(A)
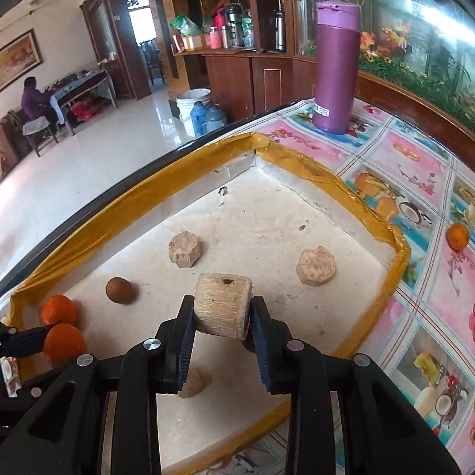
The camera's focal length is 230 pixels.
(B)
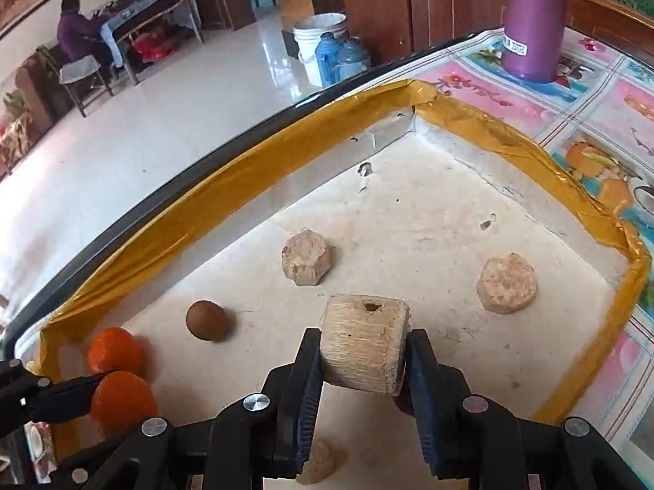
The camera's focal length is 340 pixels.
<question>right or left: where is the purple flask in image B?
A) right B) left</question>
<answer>A</answer>
